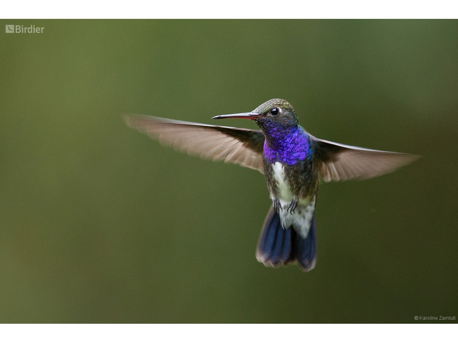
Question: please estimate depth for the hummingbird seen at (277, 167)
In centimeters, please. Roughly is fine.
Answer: ~27cm

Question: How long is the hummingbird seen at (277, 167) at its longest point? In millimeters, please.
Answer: ~110mm

